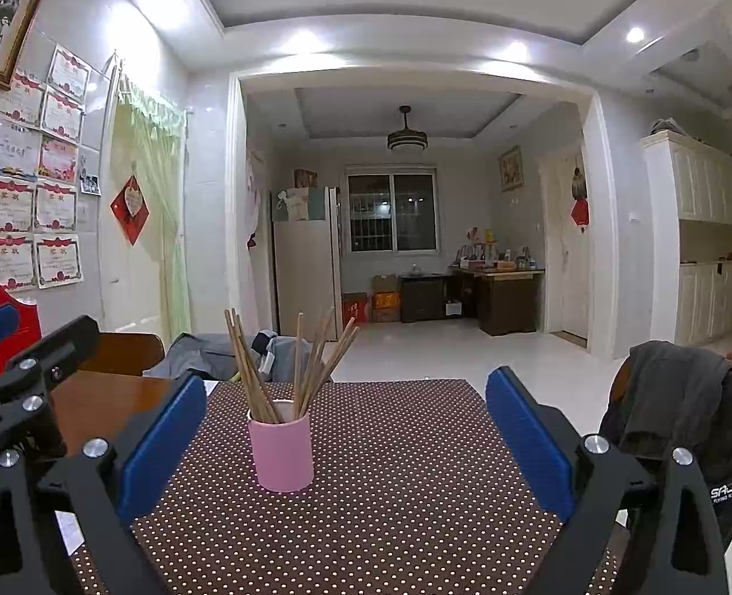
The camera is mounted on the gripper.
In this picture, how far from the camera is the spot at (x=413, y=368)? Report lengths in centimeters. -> 304.3
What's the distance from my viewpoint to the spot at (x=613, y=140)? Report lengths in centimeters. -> 244.0
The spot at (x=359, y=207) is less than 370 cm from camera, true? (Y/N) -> N
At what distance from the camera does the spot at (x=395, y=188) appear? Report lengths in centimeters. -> 497.0
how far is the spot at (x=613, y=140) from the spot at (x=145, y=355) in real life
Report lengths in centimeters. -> 366.0
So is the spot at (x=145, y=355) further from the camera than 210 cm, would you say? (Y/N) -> N
